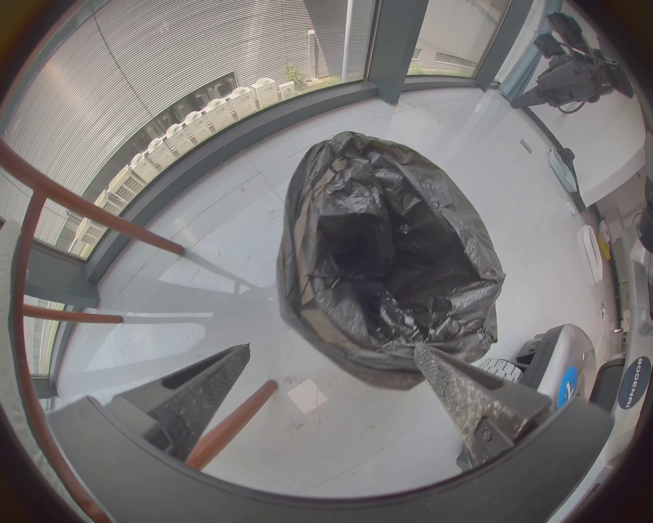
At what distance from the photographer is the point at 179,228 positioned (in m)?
0.418

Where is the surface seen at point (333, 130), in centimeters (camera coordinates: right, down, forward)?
(2.6, -44.7, 51.9)

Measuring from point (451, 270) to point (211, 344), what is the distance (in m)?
0.482

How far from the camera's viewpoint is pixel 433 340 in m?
0.140

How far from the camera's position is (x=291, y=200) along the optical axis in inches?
6.19

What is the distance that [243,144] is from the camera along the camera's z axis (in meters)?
0.467

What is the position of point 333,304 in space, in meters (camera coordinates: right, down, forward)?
(0.006, 0.036, 0.148)

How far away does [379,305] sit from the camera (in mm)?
196

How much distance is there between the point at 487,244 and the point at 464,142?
766mm

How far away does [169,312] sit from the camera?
359 millimetres

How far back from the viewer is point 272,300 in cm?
38.0

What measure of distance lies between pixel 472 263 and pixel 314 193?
0.172 metres

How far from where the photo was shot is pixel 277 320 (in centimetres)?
36.9

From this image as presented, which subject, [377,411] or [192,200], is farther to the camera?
[192,200]

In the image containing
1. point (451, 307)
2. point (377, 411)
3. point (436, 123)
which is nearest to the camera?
point (451, 307)

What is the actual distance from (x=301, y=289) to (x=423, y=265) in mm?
173

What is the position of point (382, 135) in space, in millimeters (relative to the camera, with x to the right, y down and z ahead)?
(197, -443, 522)

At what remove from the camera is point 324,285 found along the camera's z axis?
0.154 metres

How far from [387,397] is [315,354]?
7.79 inches

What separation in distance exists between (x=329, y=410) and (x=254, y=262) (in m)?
0.379

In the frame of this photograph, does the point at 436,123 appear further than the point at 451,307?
Yes

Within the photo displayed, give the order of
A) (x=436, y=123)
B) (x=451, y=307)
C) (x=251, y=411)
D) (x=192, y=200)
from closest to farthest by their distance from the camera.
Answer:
(x=451, y=307), (x=251, y=411), (x=192, y=200), (x=436, y=123)

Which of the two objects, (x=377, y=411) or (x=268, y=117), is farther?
(x=268, y=117)
